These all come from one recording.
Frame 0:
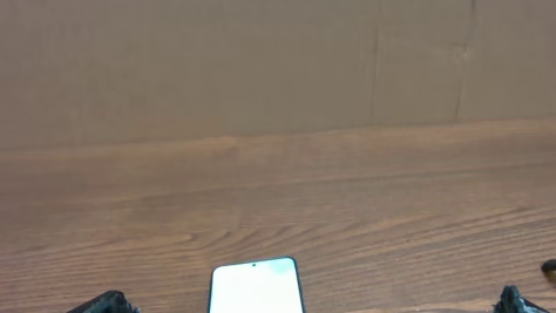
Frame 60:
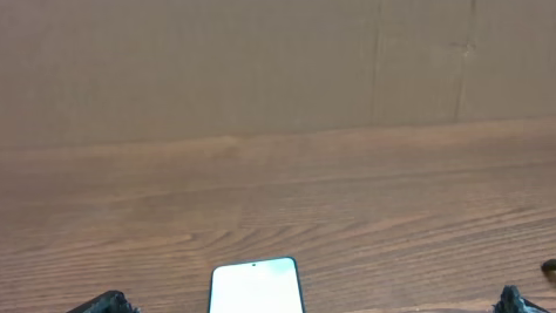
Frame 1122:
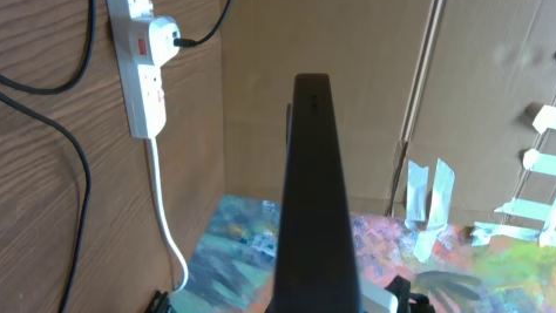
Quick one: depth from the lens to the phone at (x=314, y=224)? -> 7.5 cm.
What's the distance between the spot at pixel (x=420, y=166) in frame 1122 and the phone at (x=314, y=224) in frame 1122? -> 87.1 cm.
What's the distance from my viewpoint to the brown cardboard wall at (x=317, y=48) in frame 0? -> 58.2 cm.
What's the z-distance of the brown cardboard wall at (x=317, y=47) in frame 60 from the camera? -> 58.2 cm.
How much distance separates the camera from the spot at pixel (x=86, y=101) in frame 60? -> 62.0 cm.
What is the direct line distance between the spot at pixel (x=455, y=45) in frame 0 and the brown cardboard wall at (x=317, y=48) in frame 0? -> 21.7 cm.
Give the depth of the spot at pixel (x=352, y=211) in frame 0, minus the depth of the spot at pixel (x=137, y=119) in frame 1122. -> -7.8 cm.
